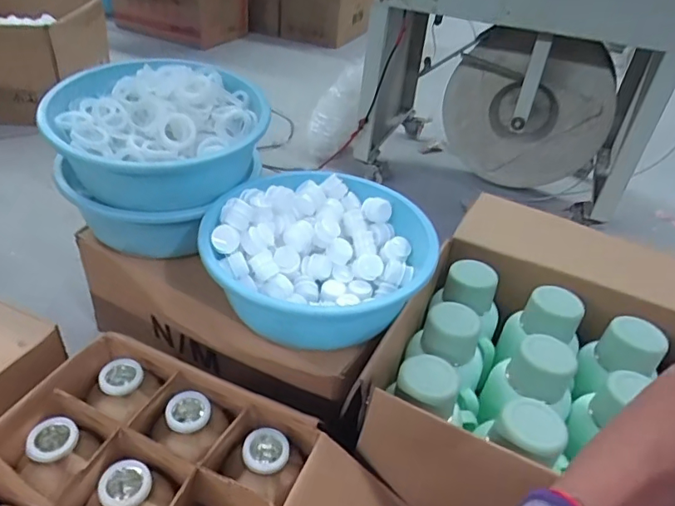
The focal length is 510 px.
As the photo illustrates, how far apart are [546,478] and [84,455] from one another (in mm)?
576

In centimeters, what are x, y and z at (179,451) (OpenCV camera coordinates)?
(-21.1, 26.5, 67.6)

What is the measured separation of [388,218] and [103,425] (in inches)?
21.35

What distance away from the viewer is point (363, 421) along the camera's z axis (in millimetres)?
682

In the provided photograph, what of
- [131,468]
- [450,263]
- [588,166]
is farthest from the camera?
[588,166]

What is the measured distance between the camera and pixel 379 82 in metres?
1.650

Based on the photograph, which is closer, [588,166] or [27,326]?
[27,326]

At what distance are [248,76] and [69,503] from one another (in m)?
2.434

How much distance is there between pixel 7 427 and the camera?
626 mm

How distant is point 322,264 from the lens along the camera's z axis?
86.0 cm

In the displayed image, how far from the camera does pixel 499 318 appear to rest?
0.952 meters

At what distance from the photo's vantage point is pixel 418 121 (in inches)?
80.30

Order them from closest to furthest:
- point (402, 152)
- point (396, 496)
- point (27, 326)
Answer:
point (396, 496) → point (27, 326) → point (402, 152)

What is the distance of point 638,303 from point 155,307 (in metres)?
0.809

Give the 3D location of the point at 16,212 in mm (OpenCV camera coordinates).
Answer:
(-868, -110, 1349)

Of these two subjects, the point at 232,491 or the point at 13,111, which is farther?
the point at 13,111

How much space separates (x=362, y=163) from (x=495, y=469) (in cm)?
124.4

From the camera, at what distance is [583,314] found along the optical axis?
85.0 centimetres

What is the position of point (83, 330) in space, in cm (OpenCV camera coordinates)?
(-57.4, 17.5, 113.5)

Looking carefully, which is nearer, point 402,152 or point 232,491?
point 232,491

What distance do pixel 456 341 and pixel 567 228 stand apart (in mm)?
471

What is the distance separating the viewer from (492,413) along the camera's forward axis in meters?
0.797

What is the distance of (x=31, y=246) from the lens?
1303 millimetres
